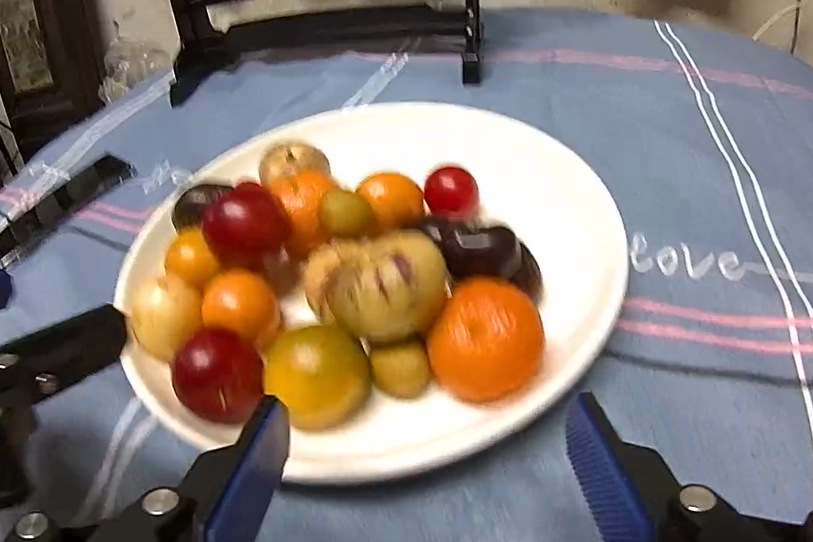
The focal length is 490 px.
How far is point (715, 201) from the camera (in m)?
0.266
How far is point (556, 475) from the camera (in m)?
0.166
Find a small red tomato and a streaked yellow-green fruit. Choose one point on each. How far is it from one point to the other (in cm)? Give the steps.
Small red tomato: pixel (448, 189), depth ≈ 25.6 cm
Streaked yellow-green fruit: pixel (387, 294), depth ≈ 16.2 cm
Offset across the image ≈ 5.7 cm
Depth offset = 25.6 - 16.2 = 9.4 cm
Total distance = sqrt(offset across the image^2 + depth offset^2) = sqrt(5.7^2 + 9.4^2) = 11.0 cm
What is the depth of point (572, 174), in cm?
25.5
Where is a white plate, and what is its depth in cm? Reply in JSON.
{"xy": [537, 186], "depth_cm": 26.9}
